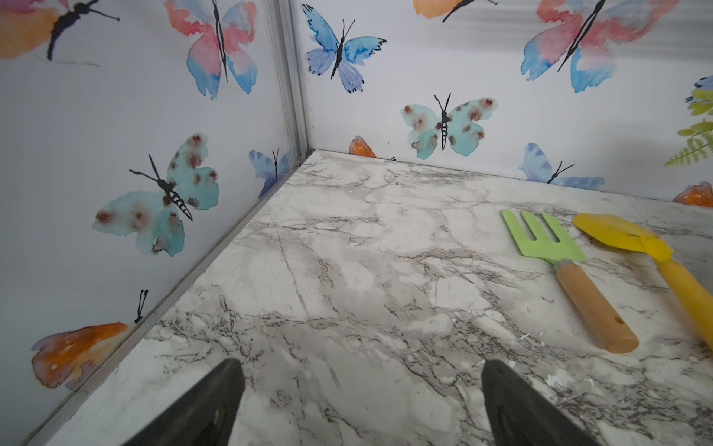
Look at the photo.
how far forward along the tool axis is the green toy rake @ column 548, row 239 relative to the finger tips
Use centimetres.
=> About 20.2 centimeters.
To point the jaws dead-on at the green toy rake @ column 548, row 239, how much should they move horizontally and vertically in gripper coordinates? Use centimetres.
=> 22.9 centimeters to the right / 6.1 centimeters down.
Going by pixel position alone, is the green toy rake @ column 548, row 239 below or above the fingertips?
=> Above.
